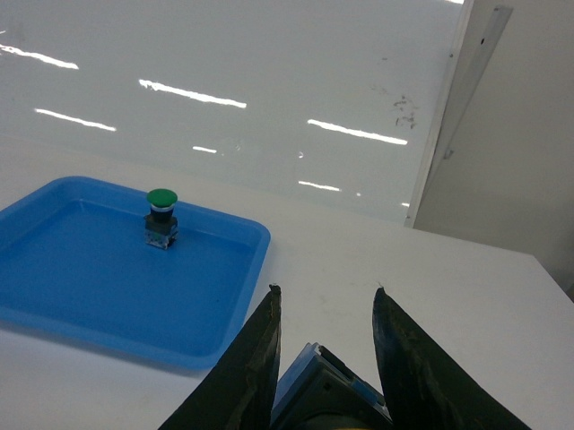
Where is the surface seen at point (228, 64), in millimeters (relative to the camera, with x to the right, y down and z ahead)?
(-119, -297, 664)

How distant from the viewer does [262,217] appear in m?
0.622

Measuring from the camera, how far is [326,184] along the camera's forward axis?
2.332ft

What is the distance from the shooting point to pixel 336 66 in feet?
2.201

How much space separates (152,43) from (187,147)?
0.195m

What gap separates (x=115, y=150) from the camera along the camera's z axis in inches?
27.43

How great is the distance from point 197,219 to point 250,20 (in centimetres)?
38.6

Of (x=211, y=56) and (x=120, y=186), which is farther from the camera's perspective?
(x=211, y=56)

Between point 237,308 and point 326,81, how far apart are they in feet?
1.556

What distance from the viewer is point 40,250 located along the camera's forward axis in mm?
445

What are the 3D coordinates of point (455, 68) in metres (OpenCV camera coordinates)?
(0.310, -0.299, 0.682)

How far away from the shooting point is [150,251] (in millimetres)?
484

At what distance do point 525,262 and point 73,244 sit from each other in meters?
0.775

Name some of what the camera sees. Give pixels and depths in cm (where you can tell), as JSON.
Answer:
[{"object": "yellow button", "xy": [327, 386], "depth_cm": 9.0}, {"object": "white post", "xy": [457, 98], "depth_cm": 66.2}, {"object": "tray", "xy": [54, 288]}]

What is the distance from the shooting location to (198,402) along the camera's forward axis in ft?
0.205

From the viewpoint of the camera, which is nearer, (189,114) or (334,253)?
(334,253)

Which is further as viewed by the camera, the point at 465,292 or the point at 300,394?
the point at 465,292

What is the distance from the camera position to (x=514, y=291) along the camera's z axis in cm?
61.2
